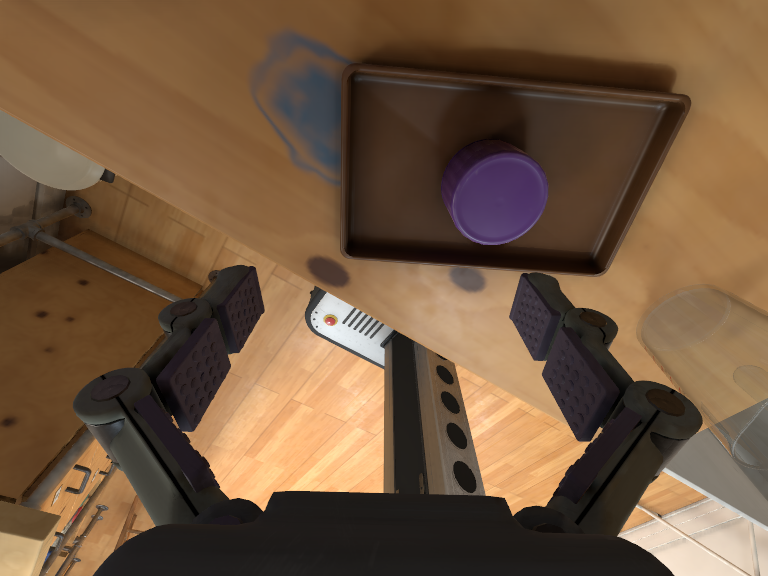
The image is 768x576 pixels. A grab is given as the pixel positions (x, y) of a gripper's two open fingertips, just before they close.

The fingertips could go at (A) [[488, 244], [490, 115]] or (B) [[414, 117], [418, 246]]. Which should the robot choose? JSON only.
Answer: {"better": "A", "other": "misses"}

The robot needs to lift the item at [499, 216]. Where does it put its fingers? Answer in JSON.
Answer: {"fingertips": [[441, 227], [536, 139]]}

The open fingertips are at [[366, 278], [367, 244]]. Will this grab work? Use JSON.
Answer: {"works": false, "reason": "off_balance"}

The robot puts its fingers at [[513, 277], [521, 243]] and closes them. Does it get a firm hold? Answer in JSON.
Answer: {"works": true}

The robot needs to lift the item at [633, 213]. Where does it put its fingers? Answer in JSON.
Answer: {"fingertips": [[508, 108], [521, 55]]}

